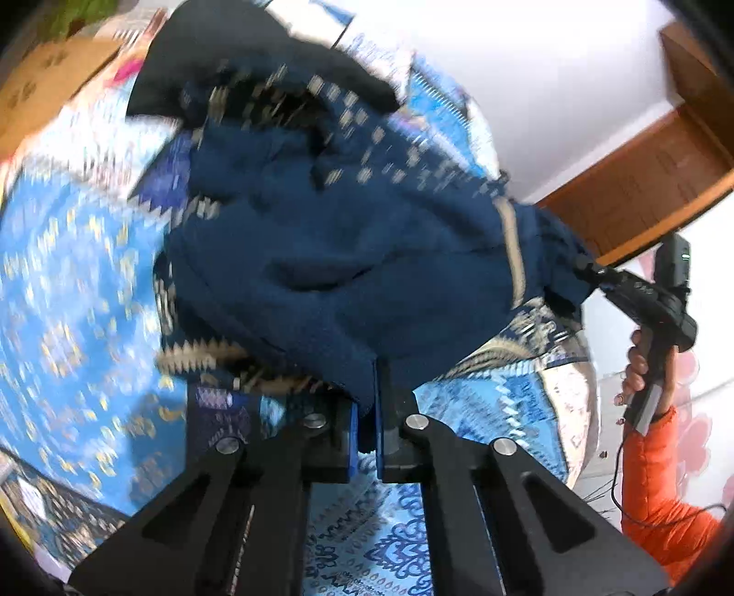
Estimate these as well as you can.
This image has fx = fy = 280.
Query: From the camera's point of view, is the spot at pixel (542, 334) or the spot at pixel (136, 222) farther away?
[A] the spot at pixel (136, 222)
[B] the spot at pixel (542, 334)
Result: [B] the spot at pixel (542, 334)
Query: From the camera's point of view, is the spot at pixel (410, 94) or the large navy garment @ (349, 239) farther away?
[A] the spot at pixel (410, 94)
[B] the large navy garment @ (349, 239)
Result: [A] the spot at pixel (410, 94)
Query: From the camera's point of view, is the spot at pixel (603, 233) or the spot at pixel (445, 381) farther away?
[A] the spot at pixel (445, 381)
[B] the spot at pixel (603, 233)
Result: [B] the spot at pixel (603, 233)
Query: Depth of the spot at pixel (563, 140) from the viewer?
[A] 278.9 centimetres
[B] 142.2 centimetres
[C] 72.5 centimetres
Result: [B] 142.2 centimetres
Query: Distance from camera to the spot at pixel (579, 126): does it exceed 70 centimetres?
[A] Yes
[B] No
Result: [A] Yes
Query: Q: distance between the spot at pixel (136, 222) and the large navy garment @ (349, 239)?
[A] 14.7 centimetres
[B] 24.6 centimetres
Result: [A] 14.7 centimetres
